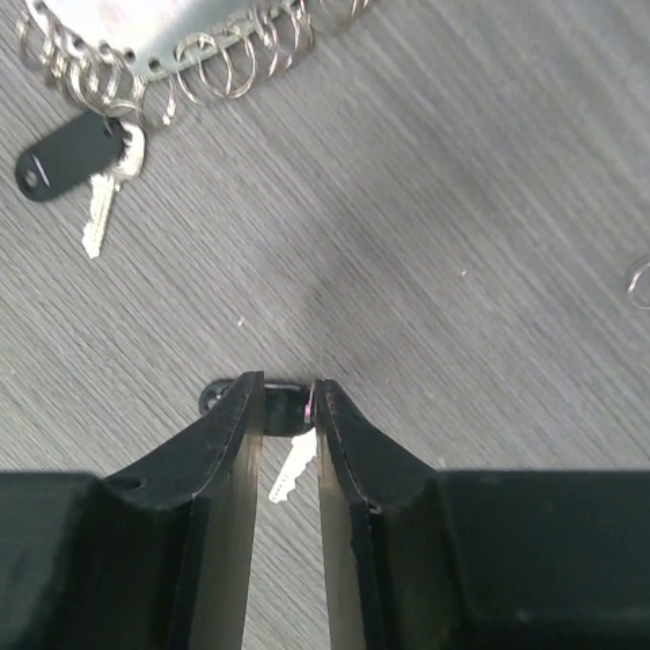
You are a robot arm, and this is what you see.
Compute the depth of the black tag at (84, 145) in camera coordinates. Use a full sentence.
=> Seen from the camera, the black tag at (84, 145) lies at a depth of 19.6 cm.
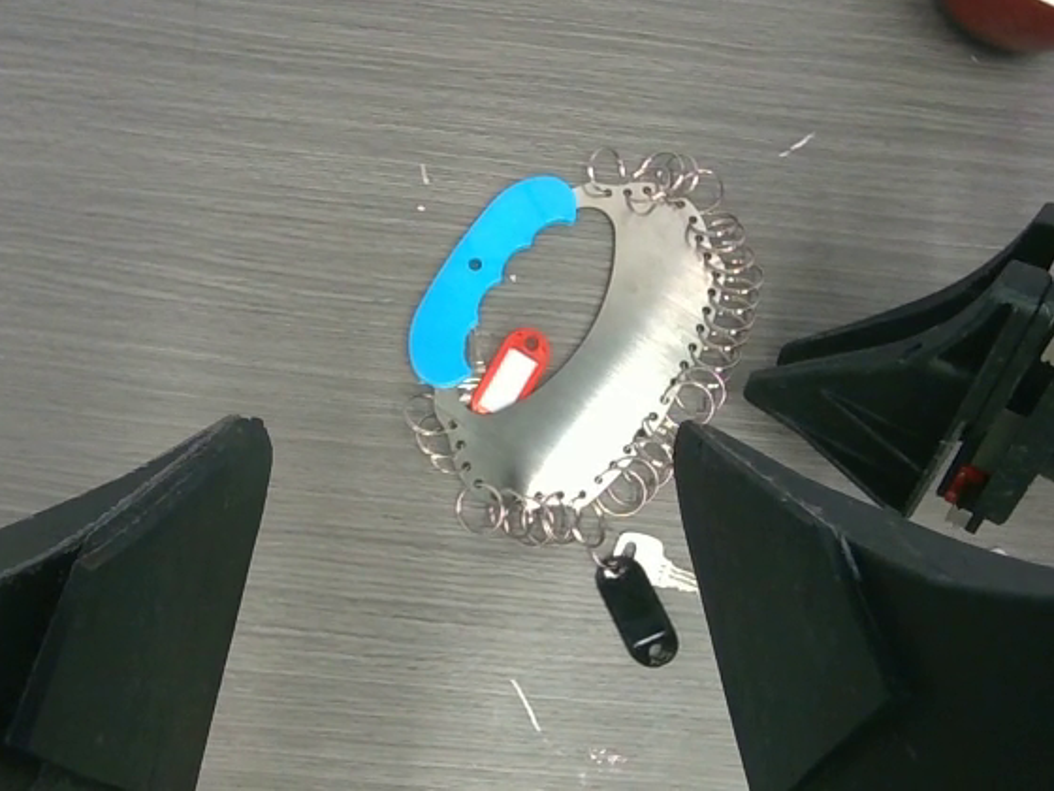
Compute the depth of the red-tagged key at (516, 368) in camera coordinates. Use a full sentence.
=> Seen from the camera, the red-tagged key at (516, 368) lies at a depth of 33.1 cm.
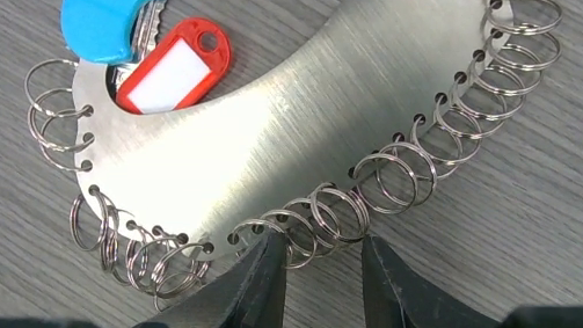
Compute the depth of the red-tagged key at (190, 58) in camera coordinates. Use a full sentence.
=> Seen from the camera, the red-tagged key at (190, 58) lies at a depth of 15.4 cm.
